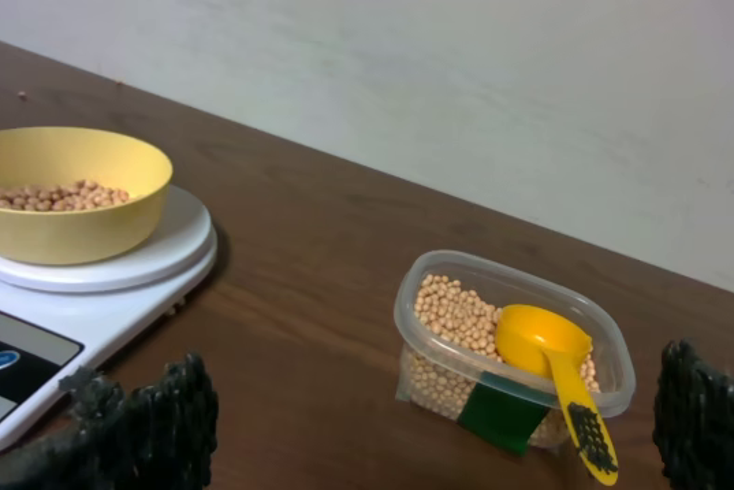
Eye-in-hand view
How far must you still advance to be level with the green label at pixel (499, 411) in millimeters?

Approx. 134 mm

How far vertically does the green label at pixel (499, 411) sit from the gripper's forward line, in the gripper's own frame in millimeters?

Down 138 mm

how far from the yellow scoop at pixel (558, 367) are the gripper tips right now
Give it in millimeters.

Approx. 192 mm

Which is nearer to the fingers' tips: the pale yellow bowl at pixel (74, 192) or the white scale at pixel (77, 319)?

The white scale

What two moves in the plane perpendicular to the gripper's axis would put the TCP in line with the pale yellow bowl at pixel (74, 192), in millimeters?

Left 256 mm, down 28 mm

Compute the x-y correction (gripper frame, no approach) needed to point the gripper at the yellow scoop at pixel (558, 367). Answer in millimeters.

Right 77 mm, down 108 mm

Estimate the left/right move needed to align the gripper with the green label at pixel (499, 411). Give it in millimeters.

Right 44 mm

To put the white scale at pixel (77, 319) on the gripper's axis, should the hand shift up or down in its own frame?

Down

